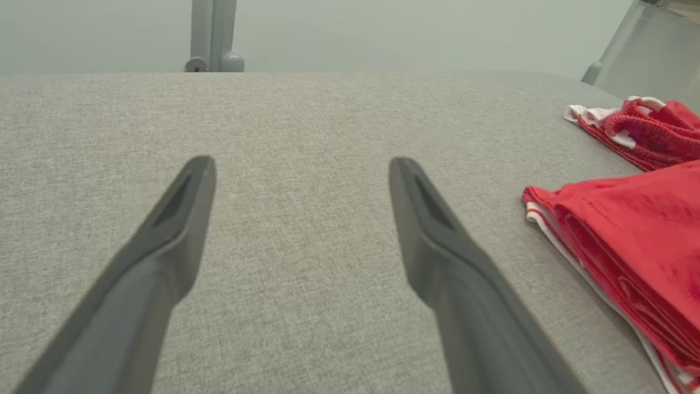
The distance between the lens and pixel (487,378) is 7.2 centimetres.
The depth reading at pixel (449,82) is 43.5 centimetres.
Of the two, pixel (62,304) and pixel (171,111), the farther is pixel (171,111).
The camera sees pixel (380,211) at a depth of 25.4 centimetres.
